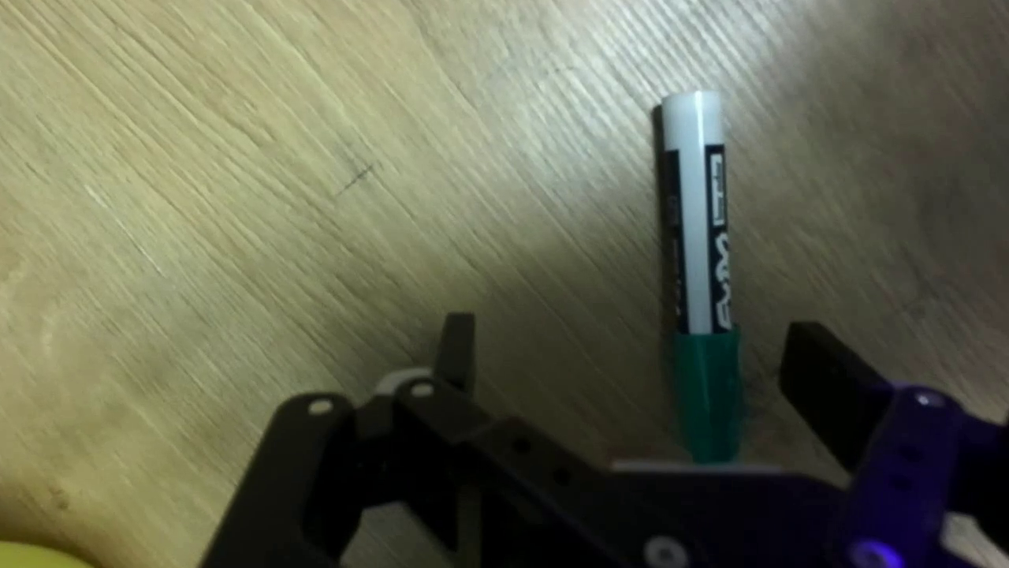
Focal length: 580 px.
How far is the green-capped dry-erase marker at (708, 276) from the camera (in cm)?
18.3
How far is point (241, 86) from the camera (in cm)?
20.3
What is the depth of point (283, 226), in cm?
20.9
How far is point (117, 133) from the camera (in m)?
0.208
